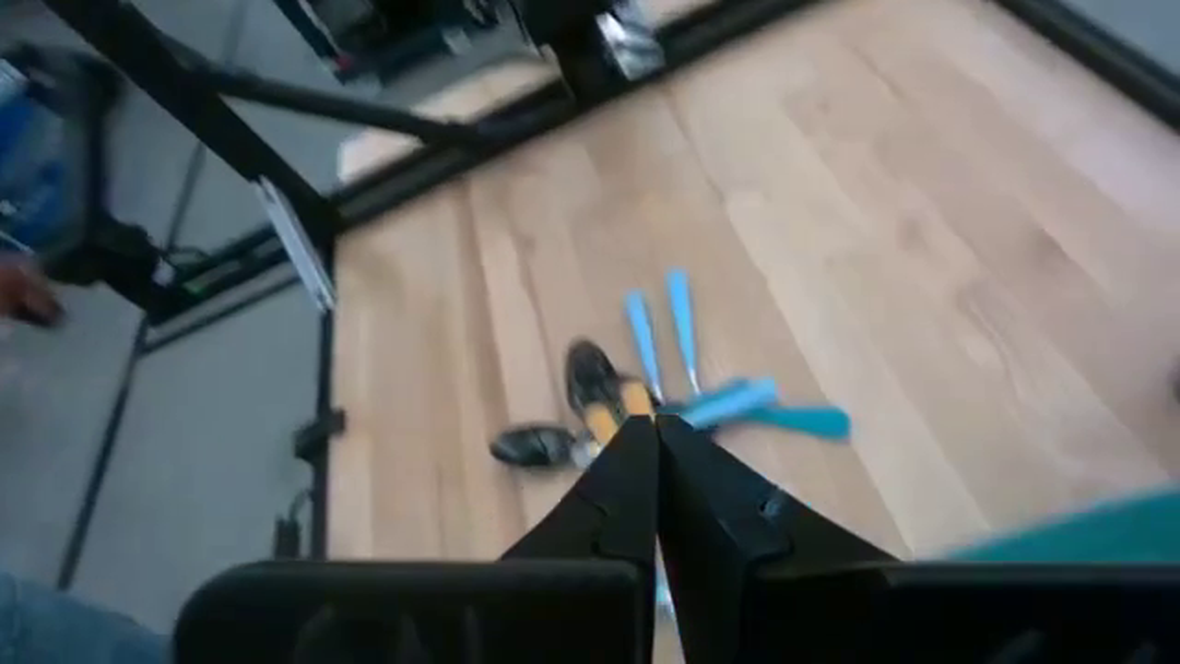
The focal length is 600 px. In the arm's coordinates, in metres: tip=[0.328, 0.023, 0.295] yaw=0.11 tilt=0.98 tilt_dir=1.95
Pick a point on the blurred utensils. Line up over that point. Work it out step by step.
Blurred utensils: pixel (644, 399)
Going straight down, the gripper lands at: (807, 633)
Offset right in the image ≈ -0.086 m
Offset up in the image ≈ 0.159 m
Image right, in the arm's axes = (cos(yaw), sin(yaw)) = (cos(0.11), sin(0.11)) = (0.994, 0.110)
Image up, in the arm's axes = (-sin(yaw), cos(yaw)) = (-0.110, 0.994)
Move = offset right × image right + offset up × image up = -0.086 × (0.994, 0.110) + 0.159 × (-0.110, 0.994) = (-0.103, 0.149) m
Target = tip + move = (0.328, 0.023) + (-0.103, 0.149) = (0.225, 0.172) m
Distance to move = √((-0.103)² + 0.149²) = 0.181 m
Lined up before moving (within 0.02 m)? 0.181 ≥ 0.02, so no
